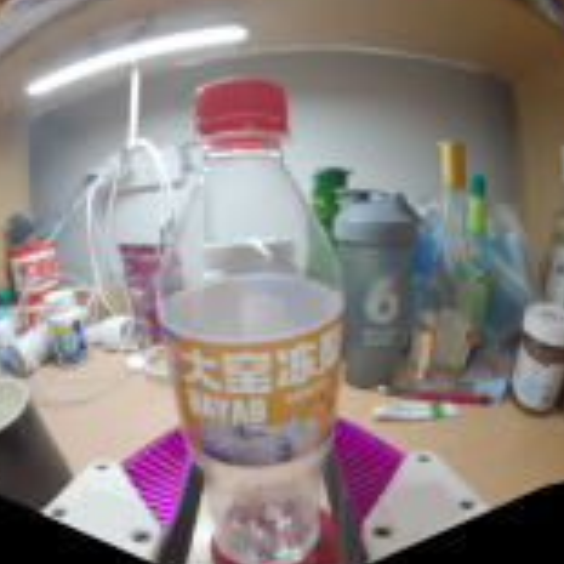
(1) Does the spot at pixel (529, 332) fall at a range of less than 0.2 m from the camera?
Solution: Nope.
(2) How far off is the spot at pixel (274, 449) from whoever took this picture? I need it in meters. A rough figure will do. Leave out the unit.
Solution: 0.09
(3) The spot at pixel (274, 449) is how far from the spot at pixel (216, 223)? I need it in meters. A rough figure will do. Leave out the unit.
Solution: 0.07
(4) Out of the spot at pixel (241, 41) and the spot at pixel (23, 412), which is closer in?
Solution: spot at pixel (23, 412)
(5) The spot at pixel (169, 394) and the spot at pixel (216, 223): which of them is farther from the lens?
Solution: spot at pixel (169, 394)
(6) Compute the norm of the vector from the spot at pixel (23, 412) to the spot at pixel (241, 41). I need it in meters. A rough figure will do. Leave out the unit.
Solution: 0.58
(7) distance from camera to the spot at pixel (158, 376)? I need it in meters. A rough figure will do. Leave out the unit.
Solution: 0.38
